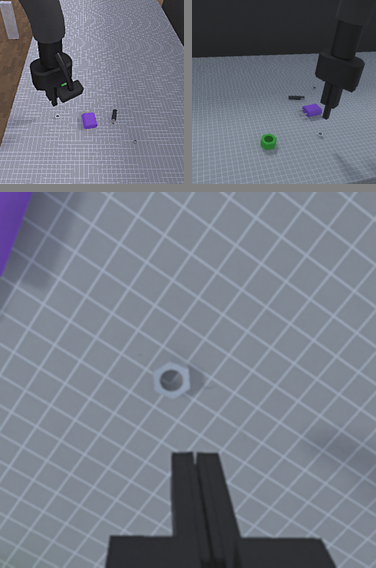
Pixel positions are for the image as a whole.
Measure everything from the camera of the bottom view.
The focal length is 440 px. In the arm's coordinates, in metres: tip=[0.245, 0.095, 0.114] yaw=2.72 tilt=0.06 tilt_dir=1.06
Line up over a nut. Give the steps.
Nut: at (171, 388)
Spot straight below the gripper: (183, 386)
Offset right in the image: about -0.004 m
Offset up in the image: about -0.002 m
Image right, in the arm's axes = (cos(yaw), sin(yaw)) = (cos(2.72), sin(2.72)) = (-0.912, 0.409)
Image up, in the arm's axes = (-sin(yaw), cos(yaw)) = (-0.409, -0.912)
Move = offset right * image right + offset up * image up = -0.004 * (-0.912, 0.409) + (-0.002) * (-0.409, -0.912) = (0.004, 0.000) m
Goal = tip + move = (0.245, 0.095) + (0.004, 0.000) = (0.249, 0.095) m
Distance to move = sqrt(0.004^2 + 0.000^2) = 0.004 m
Lined up to begin with (within 0.02 m)? 0.004 < 0.02, so yes
